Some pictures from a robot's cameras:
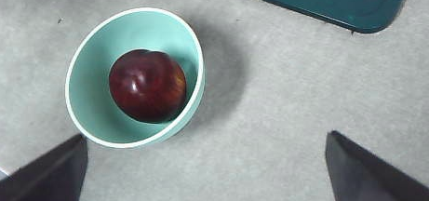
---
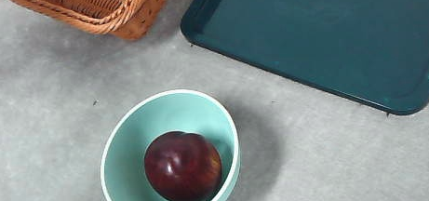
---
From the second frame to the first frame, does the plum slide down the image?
no
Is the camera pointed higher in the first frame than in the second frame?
no
